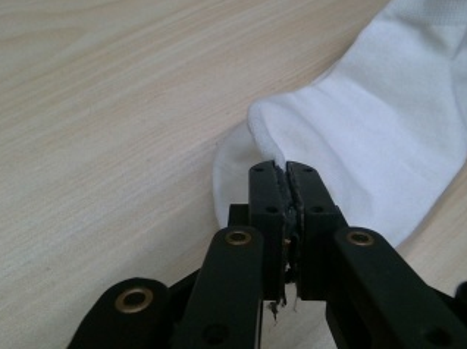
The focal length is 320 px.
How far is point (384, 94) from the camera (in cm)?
16.1
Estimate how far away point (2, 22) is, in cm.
16.4
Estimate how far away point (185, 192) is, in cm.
14.0
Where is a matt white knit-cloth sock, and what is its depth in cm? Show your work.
Position in the image: (385, 123)
Edges: (327, 74), (428, 209)
Span in pixels = √((428 - 327)² + (209 - 74)²) = 169 px
Physical span ≈ 8.2 cm
Distance = focal length × physical span / span in pixels = 320 × 8.2 / 169 = 15.5 cm
